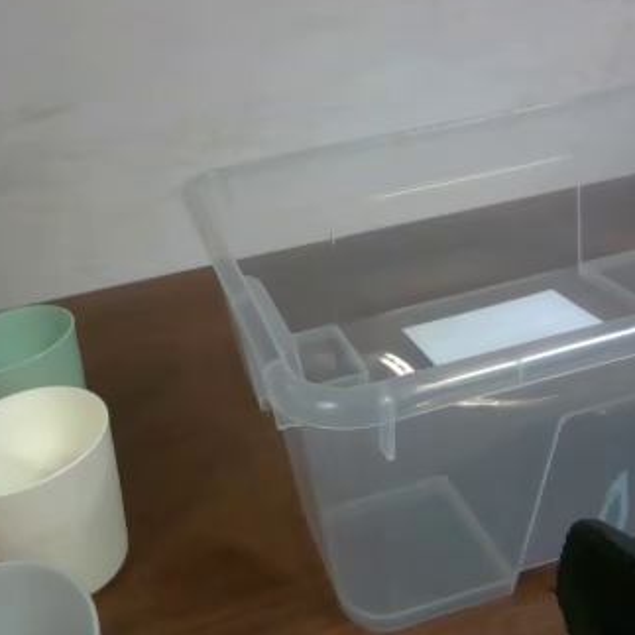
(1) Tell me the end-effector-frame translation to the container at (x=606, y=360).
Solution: 10.9 cm right / 2.3 cm down / 10.4 cm forward
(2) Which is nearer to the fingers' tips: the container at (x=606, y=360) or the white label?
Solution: container
